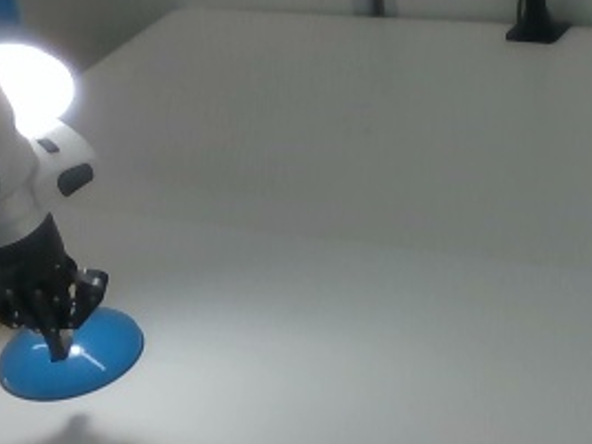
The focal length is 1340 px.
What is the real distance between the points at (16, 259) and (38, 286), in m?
0.056
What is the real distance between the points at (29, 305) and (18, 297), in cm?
2.3
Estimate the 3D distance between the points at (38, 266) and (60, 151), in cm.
9.6
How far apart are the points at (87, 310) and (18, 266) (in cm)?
9.0
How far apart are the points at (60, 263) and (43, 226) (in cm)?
4.6
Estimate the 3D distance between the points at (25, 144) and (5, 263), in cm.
10.2
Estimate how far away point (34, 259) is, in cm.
107.6
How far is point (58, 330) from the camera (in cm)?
117.0
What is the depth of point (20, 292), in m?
1.134
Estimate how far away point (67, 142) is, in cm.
107.1
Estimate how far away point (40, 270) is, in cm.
108.8
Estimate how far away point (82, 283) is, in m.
1.129
